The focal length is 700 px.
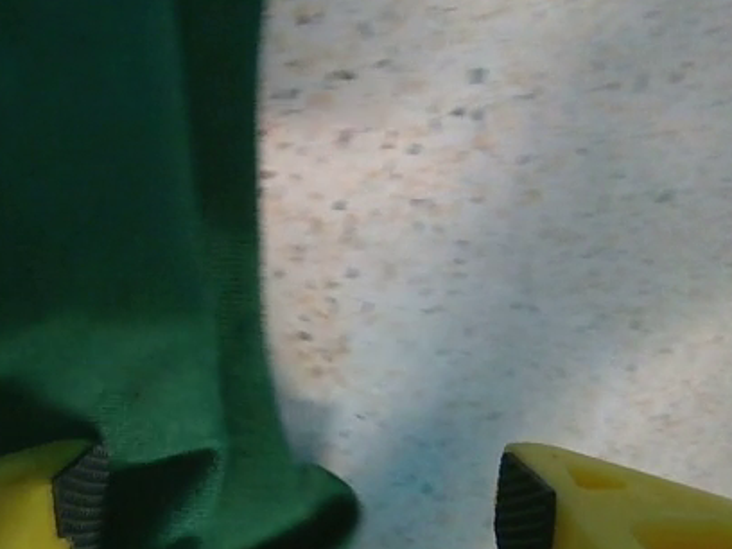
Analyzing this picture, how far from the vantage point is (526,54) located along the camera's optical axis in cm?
16.0

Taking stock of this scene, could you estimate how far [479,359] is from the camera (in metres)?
0.19

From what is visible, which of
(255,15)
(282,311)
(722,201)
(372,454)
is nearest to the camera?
(255,15)

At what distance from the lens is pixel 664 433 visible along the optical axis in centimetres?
29.7

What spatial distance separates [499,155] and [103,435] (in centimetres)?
10.6

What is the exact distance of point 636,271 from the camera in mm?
233

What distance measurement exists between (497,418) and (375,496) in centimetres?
4.6

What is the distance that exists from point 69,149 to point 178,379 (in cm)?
4.1

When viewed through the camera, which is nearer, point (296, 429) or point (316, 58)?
point (316, 58)

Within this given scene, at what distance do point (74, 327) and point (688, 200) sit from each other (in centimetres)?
21.3

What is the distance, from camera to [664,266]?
0.25 m

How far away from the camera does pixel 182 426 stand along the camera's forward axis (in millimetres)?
112

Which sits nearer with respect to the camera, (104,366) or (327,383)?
(104,366)

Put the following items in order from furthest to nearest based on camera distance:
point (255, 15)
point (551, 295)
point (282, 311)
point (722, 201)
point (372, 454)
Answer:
point (722, 201) → point (551, 295) → point (372, 454) → point (282, 311) → point (255, 15)

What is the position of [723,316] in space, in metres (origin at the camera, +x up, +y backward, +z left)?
(-0.017, -0.303, -0.145)

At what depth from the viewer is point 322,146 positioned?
0.13 meters

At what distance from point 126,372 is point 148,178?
2.9cm

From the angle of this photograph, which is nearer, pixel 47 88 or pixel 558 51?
pixel 47 88

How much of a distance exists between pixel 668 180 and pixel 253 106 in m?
0.17

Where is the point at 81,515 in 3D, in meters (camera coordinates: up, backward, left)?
(-0.029, -0.084, 0.035)

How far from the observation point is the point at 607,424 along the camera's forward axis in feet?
0.83

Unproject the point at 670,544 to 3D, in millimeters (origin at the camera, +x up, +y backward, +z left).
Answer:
(-27, -75, -30)

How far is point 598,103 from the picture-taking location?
187mm
